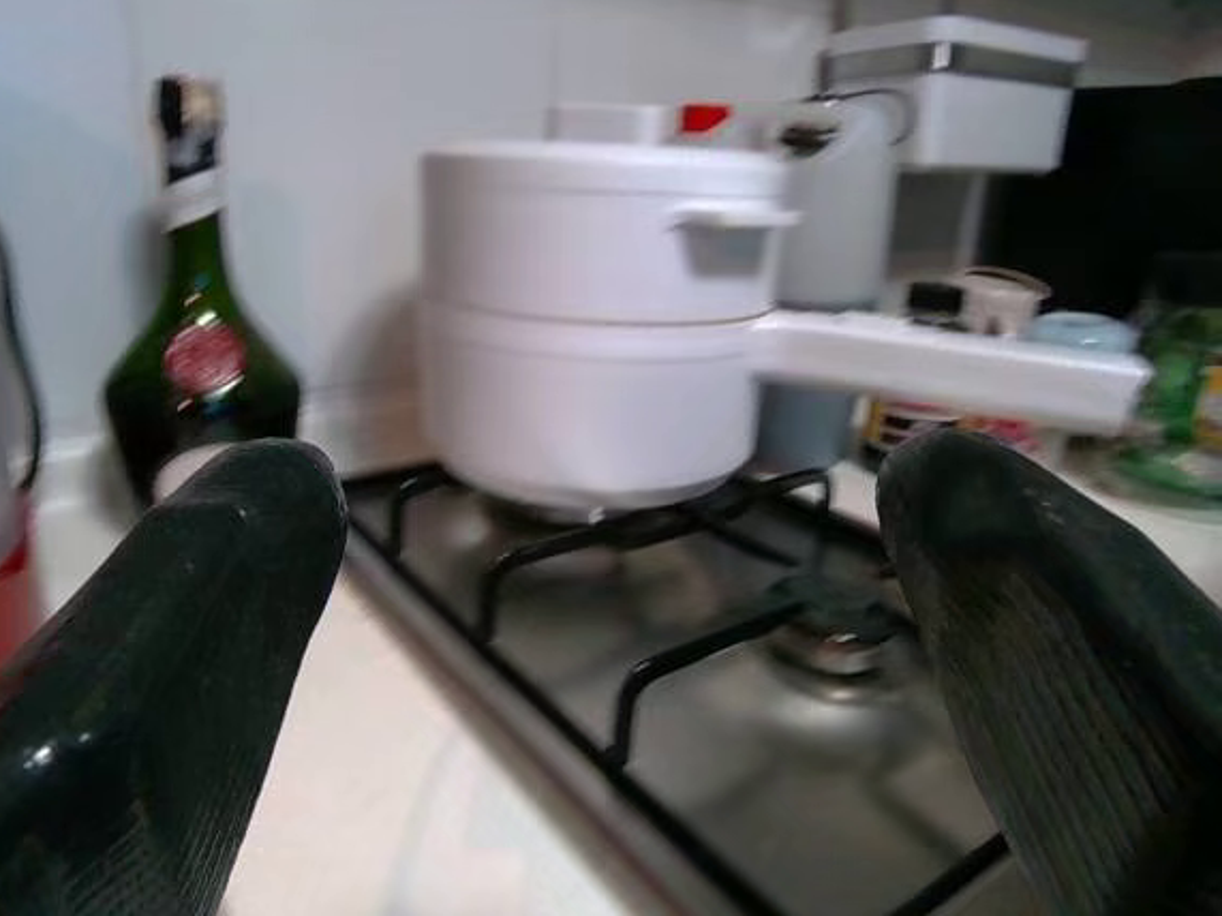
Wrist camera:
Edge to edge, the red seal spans 4 cm.
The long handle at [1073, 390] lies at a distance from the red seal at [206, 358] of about 40 cm.
